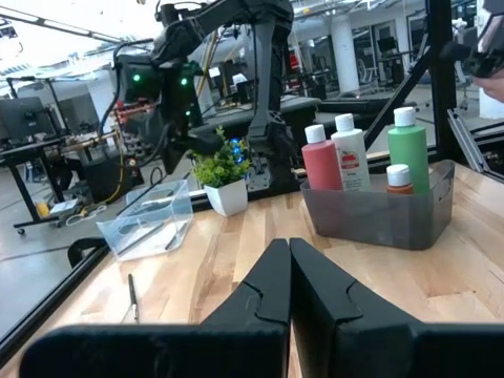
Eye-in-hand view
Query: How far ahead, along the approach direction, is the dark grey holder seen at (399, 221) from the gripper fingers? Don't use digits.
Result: Thirty centimetres.
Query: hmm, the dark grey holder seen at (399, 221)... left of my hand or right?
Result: Right.
